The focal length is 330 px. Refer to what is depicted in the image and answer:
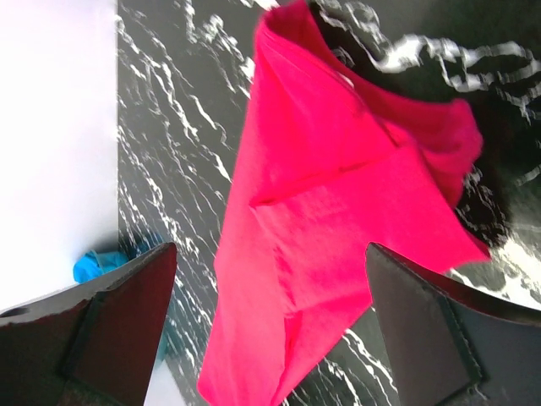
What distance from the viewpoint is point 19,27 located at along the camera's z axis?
1.504 ft

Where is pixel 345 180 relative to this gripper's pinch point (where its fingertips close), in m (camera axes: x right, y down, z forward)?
(0.049, -0.037, 0.072)

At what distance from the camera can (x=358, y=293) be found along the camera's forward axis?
244 mm

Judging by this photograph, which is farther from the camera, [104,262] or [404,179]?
[104,262]

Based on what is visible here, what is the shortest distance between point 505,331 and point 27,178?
77.3 cm

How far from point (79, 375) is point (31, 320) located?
0.019 m

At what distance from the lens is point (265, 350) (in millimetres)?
394

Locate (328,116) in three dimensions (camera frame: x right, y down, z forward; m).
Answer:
(0.034, -0.057, 0.208)

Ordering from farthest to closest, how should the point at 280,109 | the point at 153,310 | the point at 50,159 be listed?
the point at 50,159, the point at 280,109, the point at 153,310

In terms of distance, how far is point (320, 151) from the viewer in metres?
0.233

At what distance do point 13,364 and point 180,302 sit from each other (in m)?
0.620

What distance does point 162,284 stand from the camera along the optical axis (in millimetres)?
130

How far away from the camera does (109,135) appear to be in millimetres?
671

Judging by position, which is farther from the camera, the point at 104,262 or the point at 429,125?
the point at 104,262

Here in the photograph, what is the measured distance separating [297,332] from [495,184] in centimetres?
22.7

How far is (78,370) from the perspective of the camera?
0.074m

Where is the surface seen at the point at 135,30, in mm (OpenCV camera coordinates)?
(-200, -256, 475)

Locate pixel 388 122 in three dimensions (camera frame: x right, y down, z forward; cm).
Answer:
(6.5, -4.8, 18.7)

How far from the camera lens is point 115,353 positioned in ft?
0.301

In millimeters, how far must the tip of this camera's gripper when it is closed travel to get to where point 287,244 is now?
135

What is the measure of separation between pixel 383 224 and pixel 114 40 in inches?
21.77

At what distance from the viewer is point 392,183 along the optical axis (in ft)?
0.620

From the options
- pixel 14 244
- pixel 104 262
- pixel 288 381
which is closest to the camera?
pixel 288 381

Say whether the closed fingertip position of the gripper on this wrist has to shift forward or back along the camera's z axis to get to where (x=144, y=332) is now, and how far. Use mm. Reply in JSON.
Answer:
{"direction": "back", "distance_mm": 37}

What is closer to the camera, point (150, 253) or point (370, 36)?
point (150, 253)

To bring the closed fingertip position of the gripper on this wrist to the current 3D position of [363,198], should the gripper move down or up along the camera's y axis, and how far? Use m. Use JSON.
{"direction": "up", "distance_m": 0.025}

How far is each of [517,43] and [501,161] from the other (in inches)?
2.14
